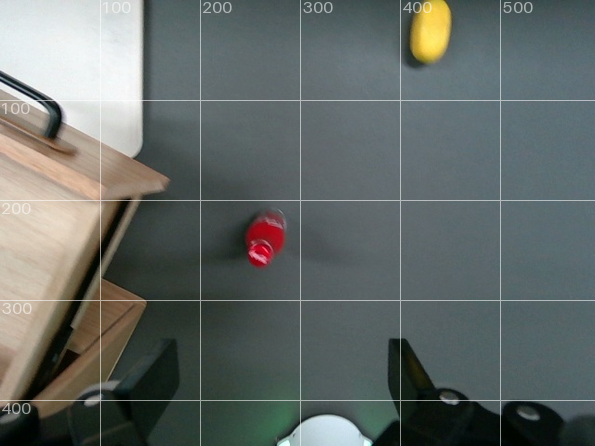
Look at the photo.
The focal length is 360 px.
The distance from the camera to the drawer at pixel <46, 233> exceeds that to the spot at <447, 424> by 29 centimeters.
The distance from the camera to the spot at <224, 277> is 63 centimeters.
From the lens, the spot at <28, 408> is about 9 centimeters away.
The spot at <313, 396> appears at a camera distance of 69 centimeters.
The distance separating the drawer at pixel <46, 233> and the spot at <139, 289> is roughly 28 centimeters.
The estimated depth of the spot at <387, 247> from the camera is 63 centimeters.
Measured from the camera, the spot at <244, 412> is 69 centimeters away.
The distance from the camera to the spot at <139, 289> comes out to 63 centimeters.
